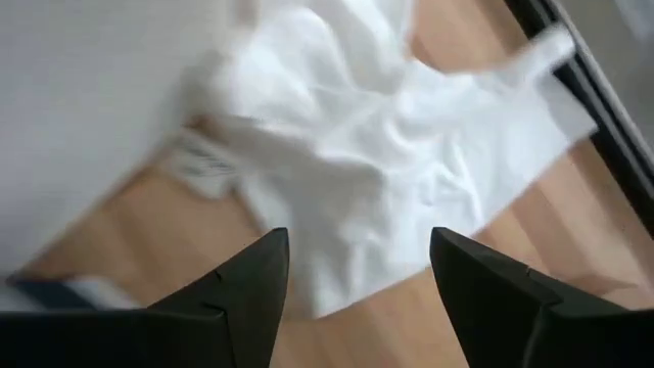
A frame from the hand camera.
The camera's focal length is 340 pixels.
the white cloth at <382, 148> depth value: 0.27 m
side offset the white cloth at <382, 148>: 0.03 m right
